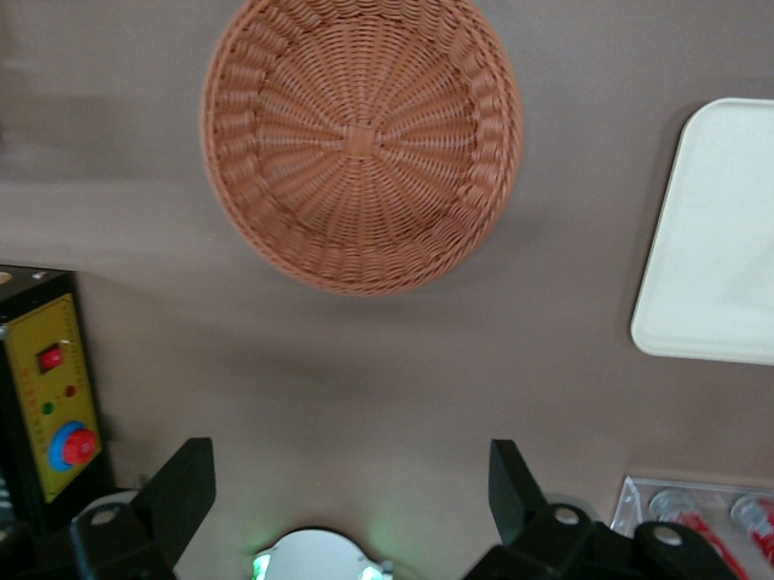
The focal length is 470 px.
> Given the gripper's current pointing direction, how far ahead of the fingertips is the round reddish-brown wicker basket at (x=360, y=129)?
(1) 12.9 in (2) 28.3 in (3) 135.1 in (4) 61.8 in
(1)
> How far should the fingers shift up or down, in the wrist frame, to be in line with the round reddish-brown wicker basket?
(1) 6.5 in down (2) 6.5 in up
(2)
